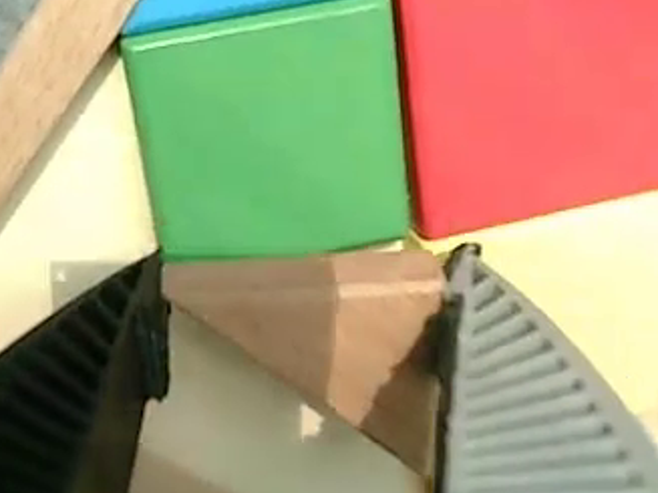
Which is at a greater distance from the camera, pixel (99,427) or pixel (644,143)?
Pixel (644,143)
Which is at a greater distance from the camera, pixel (628,224) or pixel (324,326)?
Pixel (628,224)
Which is at a greater distance from the camera, pixel (544,17) or pixel (588,413)?
Pixel (544,17)
What is the Euclidean distance between pixel (544,17) and pixel (628,224)? [cm]
3.5 centimetres
